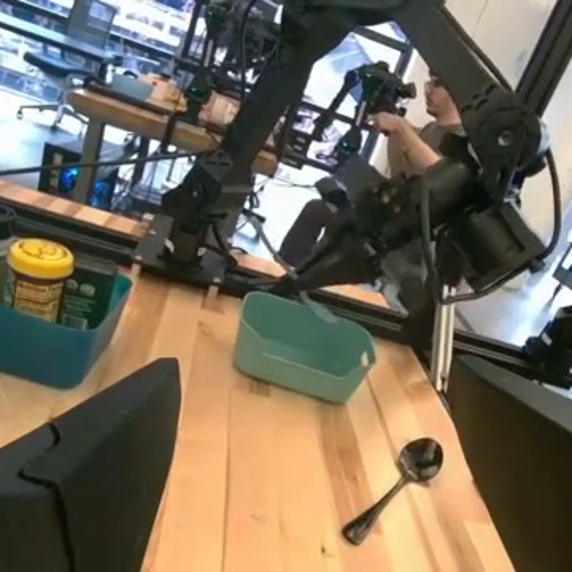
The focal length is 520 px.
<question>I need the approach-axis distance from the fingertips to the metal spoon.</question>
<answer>32.0 centimeters</answer>
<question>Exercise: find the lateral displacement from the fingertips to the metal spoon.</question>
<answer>12.9 centimeters right</answer>
